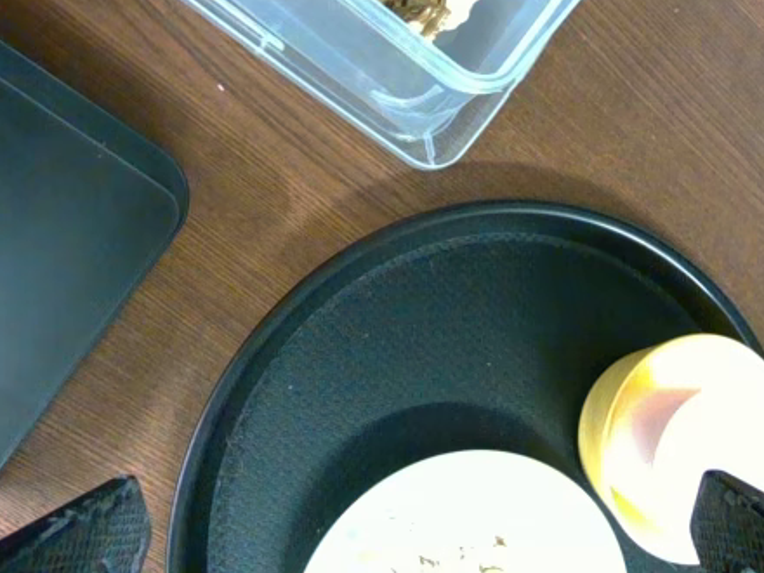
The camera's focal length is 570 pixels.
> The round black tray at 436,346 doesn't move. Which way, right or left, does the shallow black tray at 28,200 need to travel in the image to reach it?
Right.
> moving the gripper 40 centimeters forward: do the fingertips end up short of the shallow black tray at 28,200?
No.
